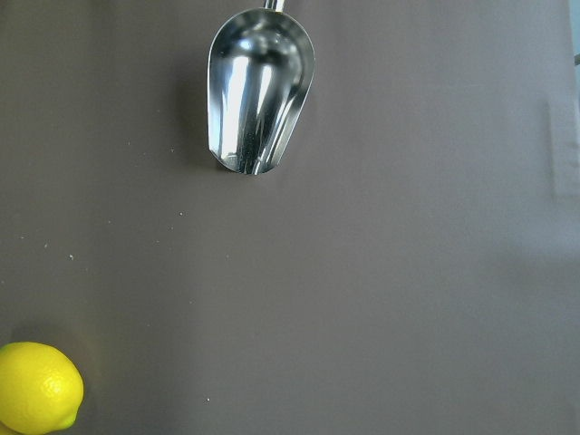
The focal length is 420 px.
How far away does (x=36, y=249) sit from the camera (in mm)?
405

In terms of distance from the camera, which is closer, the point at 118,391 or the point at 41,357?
the point at 41,357

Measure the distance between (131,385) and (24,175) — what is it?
230 millimetres

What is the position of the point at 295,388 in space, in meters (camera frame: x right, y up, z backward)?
(0.005, -0.166, -0.404)

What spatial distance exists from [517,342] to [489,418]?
0.079 meters

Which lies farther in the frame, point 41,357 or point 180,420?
point 180,420

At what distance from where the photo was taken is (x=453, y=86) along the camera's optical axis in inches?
16.67

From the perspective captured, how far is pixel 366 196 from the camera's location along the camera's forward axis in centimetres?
41.6

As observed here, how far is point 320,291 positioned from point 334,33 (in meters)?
0.259

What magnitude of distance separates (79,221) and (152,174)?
0.084m

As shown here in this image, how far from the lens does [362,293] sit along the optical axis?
411mm

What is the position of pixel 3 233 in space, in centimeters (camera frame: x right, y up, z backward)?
(-27.9, -1.7, -40.5)

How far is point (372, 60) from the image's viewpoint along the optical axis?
423 mm

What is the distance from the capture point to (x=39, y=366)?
35.5cm

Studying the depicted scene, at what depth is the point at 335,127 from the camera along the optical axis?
0.418 m

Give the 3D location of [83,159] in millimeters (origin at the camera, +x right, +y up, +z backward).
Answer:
(-203, 55, -411)

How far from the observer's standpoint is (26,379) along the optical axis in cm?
34.7

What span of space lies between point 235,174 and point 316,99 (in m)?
0.111

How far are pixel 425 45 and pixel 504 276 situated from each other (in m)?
0.245

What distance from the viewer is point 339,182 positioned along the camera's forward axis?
1.364 ft
